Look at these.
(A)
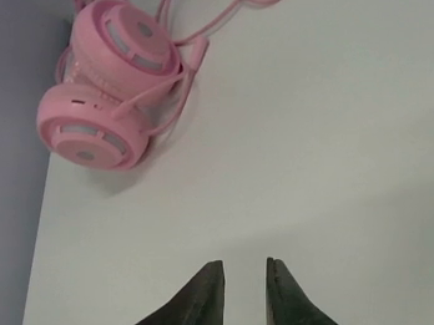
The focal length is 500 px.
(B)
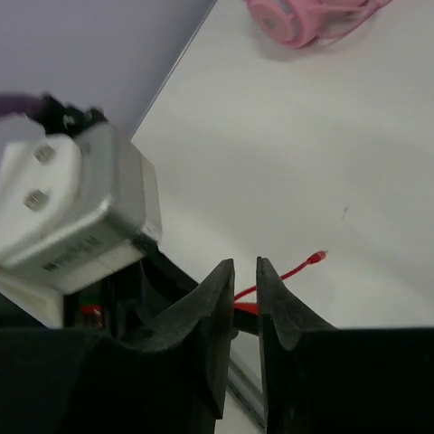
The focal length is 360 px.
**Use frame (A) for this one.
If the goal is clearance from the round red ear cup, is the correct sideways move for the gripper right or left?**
right

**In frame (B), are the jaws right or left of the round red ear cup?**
left

